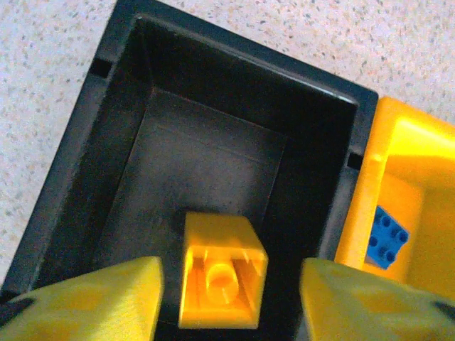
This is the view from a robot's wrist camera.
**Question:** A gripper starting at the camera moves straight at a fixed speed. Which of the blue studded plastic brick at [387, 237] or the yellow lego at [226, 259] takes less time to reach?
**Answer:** The yellow lego

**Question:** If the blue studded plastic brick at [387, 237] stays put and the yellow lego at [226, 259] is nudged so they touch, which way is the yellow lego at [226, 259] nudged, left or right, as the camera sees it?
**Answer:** Right

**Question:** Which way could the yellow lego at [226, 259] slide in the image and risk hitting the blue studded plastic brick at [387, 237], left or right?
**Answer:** Right

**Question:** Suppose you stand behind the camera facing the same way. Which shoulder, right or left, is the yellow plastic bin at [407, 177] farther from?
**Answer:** Left

